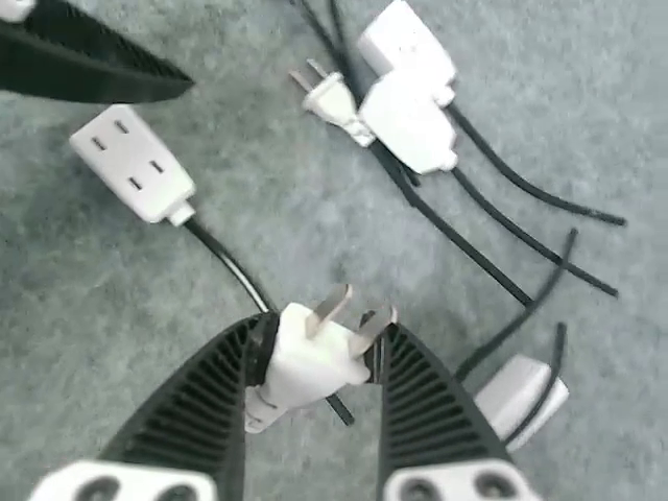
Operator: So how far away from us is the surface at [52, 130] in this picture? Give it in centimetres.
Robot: 21.5 centimetres.
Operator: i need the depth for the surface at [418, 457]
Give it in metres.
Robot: 0.082 metres.
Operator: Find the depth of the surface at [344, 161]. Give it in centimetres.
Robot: That's 24.9 centimetres.
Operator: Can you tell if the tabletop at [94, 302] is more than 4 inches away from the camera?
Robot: yes
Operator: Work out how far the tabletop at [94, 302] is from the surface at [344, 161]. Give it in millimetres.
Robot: Roughly 139 millimetres in a straight line.
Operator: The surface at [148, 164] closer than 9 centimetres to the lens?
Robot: no
